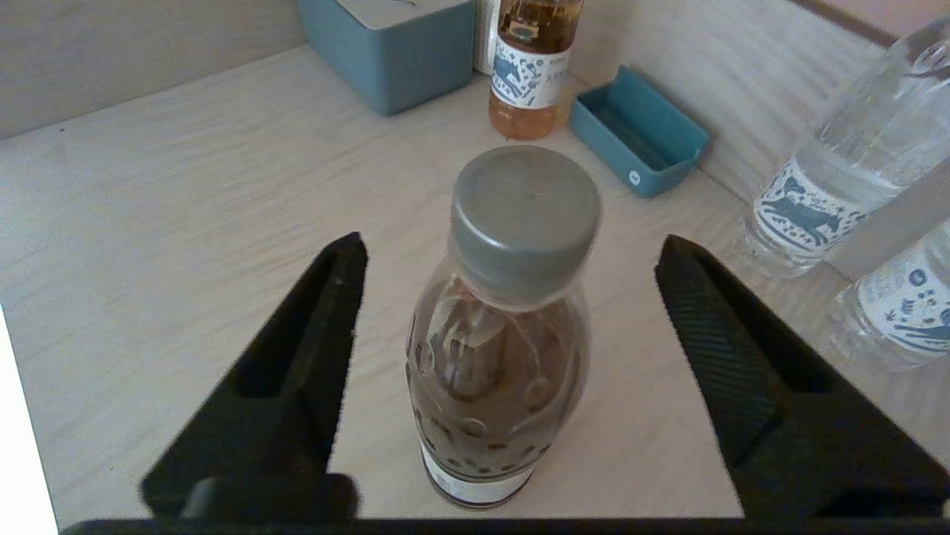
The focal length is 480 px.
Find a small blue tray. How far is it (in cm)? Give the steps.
Pixel: (638, 137)
Opposite edges: (606, 164), (666, 98)
Size in pixels = sqrt((666 - 606)^2 + (164 - 98)^2) = 89 px
Physical size ≈ 7.6 cm
Distance from the camera = focal length * physical size / size in pixels = 480 * 7.6 / 89 = 41.0 cm
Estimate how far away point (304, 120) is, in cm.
45.2
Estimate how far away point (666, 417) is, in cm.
30.3
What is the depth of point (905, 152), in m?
0.265
